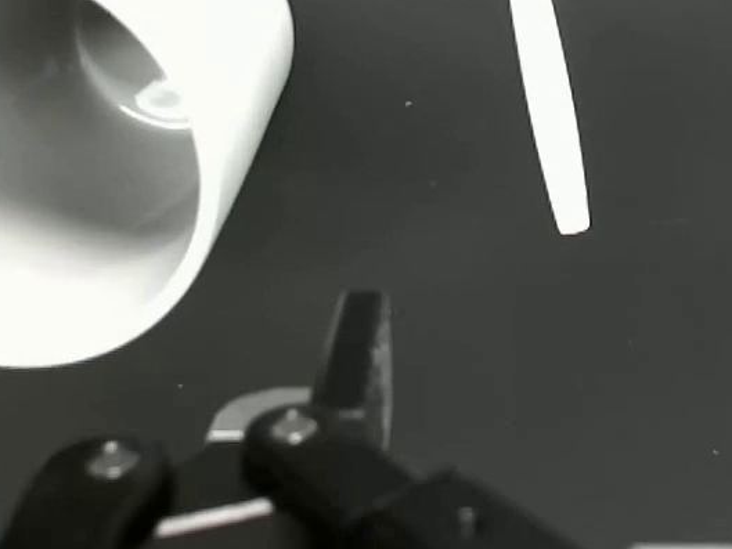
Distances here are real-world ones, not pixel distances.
**Please estimate how far the point at <74, 8> lies from the point at <327, 165>. Tell me briefly.**
Approximately 8.7 centimetres.

**Checking: how far is the point at <310, 328> from the point at <526, 38>? Answer in a sentence.**
The distance is about 12.3 centimetres.

**Which is the far one, the point at <74, 8> or the point at <310, 328>? Answer in a sentence.**
It would be the point at <310, 328>.

**Depth check: which is nearer the camera, the point at <245, 73> or the point at <327, 165>? Answer in a sentence.**
That's the point at <245, 73>.

**I'd like to know the distance between the point at <245, 73> and the point at <579, 509>. Tell me briefly.**
Around 22.3 centimetres, point to point.

**So how far away from us is the point at <451, 271> in this picture? Answer in a sentence.**
The point at <451, 271> sits about 33.8 centimetres away.

